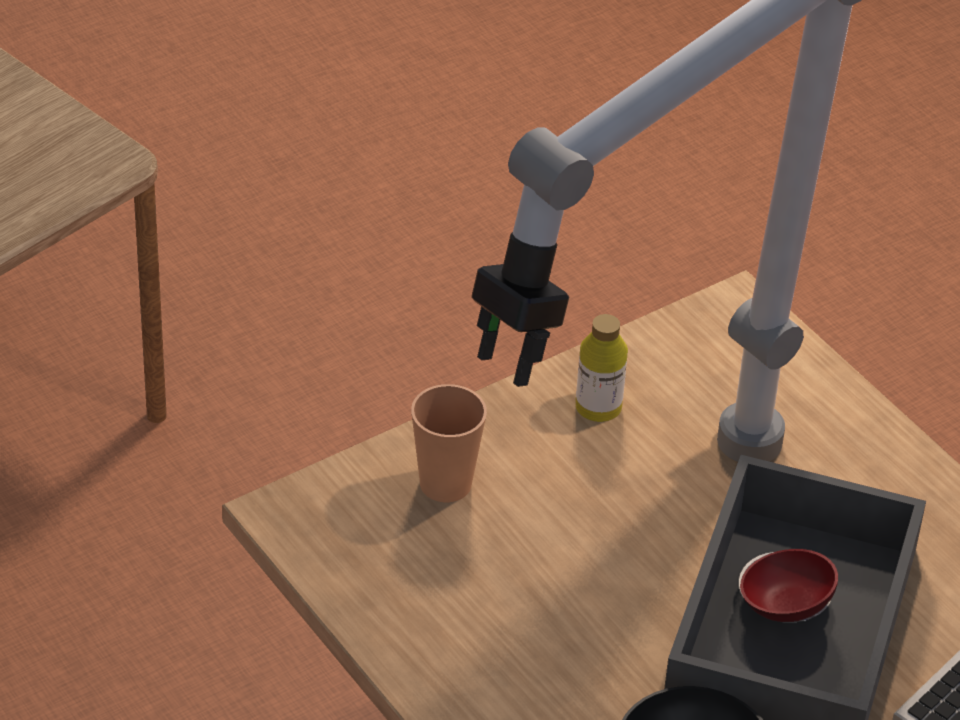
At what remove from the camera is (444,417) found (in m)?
3.036

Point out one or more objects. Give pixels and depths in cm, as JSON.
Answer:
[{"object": "bottle", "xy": [601, 371], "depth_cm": 308.6}]

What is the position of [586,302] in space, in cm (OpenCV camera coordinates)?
(15.8, -8.5, 421.6)

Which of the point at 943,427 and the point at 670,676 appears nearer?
the point at 670,676

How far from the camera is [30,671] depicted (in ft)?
12.003

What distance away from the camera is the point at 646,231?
4339 mm

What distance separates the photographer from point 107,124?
3748 mm

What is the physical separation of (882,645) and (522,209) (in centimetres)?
58.4

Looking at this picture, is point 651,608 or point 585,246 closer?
point 651,608

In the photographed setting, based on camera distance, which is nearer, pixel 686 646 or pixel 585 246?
pixel 686 646

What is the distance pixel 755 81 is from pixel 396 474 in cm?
174.5

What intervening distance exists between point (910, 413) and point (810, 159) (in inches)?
51.24

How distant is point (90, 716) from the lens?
360.9 cm

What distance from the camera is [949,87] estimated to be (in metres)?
4.631

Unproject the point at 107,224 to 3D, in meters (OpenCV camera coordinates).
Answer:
(-0.565, -0.206, 4.302)

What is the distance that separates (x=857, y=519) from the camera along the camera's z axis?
2.999 m

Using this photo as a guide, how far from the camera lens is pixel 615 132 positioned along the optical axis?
2628 millimetres

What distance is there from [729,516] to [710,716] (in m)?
0.234
